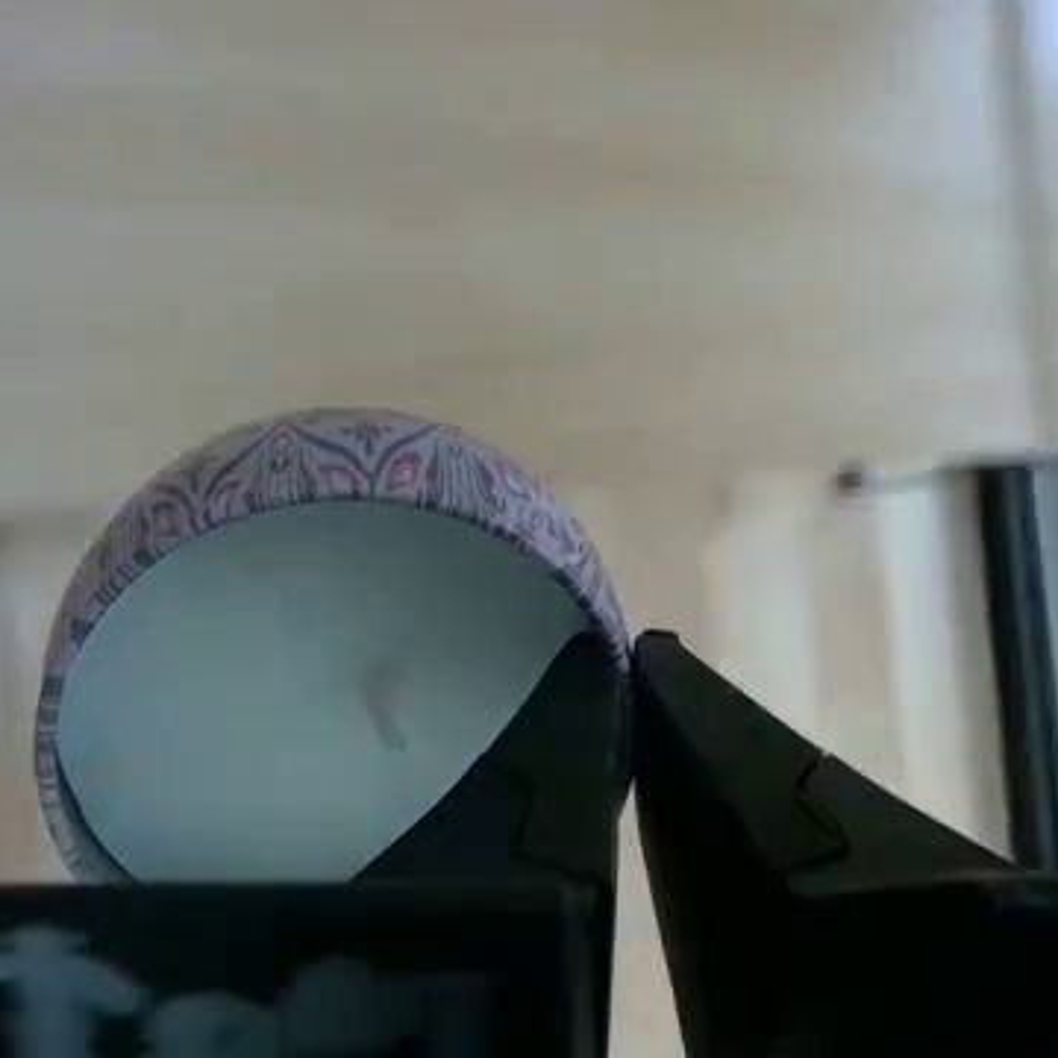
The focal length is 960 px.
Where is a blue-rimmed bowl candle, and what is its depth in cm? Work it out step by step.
Pixel: (336, 586)
Endpoints: (52, 830), (521, 471)
Span in the image = √((521 - 52)² + (830 - 471)²) = 591 px
Real span ≈ 6.3 cm
Depth = focal length · real span / span in the image = 960 · 6.3 / 591 = 10.2 cm
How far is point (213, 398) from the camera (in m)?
0.196
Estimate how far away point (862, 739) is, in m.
0.409
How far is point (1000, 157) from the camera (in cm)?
26.5
